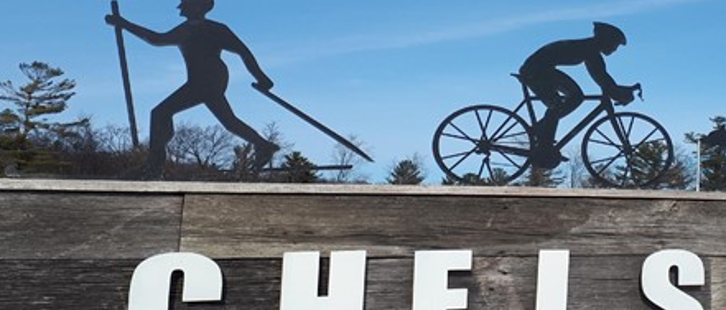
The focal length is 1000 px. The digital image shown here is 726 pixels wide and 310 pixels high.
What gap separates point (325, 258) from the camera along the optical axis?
339cm

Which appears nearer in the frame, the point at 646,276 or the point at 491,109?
the point at 646,276

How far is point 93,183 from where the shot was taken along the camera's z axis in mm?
3254

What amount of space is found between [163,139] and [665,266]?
1959 mm

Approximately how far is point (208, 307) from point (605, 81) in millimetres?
2107

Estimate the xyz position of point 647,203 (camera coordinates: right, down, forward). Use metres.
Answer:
(1.07, 0.18, 3.71)

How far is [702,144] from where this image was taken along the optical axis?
518cm

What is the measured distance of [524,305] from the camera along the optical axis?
11.6 feet

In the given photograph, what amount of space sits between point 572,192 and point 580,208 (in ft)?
0.25

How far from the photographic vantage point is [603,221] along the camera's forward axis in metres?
3.64

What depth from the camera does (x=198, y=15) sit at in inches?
157

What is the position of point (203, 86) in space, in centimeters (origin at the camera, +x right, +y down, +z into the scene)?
(-61, -26, 392)

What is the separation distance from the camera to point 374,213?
11.3 ft

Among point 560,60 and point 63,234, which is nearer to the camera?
point 63,234

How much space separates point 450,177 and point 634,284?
1002mm

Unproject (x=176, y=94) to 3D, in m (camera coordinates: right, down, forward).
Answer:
(-0.71, -0.23, 3.90)

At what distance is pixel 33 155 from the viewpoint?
4.40m

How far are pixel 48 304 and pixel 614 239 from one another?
76.5 inches

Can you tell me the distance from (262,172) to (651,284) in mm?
1592

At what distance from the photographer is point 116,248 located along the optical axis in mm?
3259

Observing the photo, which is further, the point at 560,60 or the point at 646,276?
the point at 560,60
